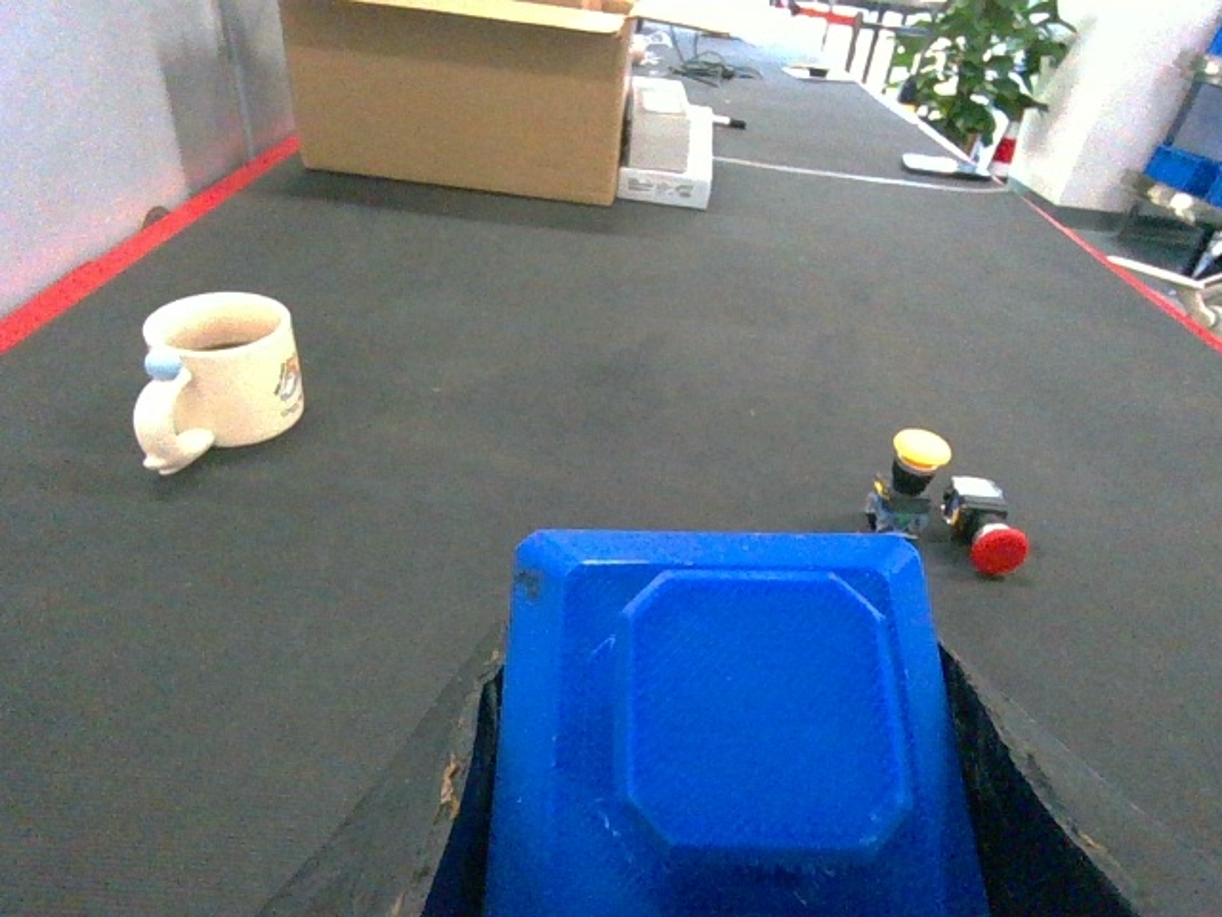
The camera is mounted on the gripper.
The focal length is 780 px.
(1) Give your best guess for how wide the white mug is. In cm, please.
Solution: The breadth of the white mug is about 11.3 cm.
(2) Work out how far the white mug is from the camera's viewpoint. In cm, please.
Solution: The z-distance from the camera to the white mug is 53.8 cm.
